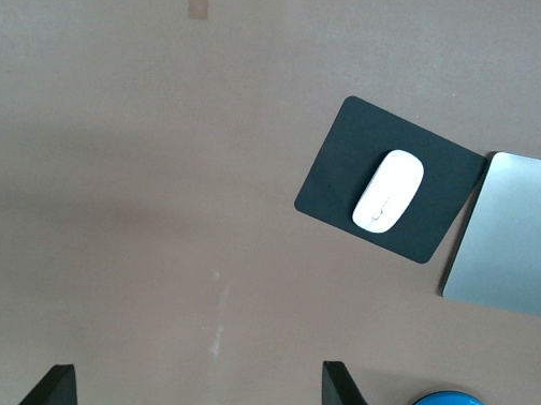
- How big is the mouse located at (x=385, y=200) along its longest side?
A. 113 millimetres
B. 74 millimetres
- A.
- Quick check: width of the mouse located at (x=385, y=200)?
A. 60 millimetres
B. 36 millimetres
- A.
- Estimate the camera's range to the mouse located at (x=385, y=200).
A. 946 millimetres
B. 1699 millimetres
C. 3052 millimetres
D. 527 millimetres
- D.
